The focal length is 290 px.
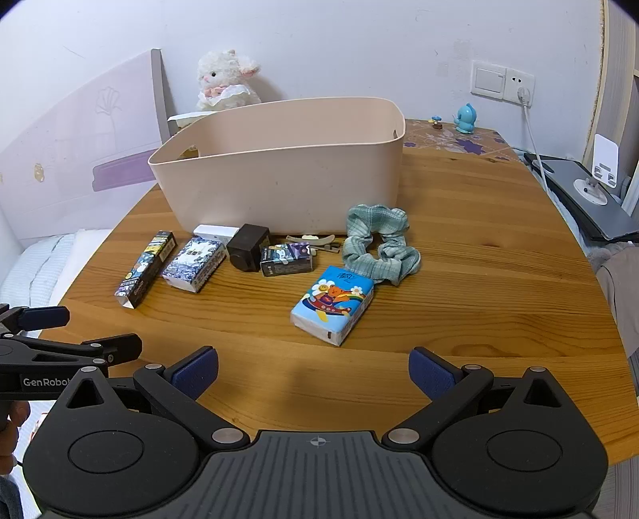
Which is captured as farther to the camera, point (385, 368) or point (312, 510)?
point (385, 368)

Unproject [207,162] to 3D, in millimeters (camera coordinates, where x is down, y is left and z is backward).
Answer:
(-116, 109, -266)

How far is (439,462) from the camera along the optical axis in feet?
0.156

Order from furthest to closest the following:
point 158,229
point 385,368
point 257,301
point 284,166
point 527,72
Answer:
point 527,72 > point 158,229 > point 257,301 > point 284,166 > point 385,368

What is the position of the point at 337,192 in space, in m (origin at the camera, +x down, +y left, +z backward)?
(-0.085, -0.020, -0.282)

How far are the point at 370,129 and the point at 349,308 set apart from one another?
0.296 metres

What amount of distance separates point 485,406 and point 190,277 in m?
0.284

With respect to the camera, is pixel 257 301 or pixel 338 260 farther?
pixel 338 260

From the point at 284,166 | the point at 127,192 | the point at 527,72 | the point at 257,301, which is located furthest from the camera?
the point at 127,192

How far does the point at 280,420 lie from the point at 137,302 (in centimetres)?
21.4

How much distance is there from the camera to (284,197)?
0.963ft

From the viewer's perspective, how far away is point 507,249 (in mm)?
301

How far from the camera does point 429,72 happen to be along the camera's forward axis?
1.745 ft

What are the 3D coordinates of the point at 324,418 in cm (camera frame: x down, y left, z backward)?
(10.0, -0.6, -20.1)

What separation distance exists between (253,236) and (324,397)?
17.9cm

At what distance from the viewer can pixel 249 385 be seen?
0.740 ft

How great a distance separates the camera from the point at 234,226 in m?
0.335

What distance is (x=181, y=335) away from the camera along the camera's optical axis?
0.266 metres

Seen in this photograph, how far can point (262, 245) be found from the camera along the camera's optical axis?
0.309 metres

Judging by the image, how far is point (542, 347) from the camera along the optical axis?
21.2cm

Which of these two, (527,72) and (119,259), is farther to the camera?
(527,72)

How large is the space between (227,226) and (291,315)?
0.140m

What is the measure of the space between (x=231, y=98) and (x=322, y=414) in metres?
0.620
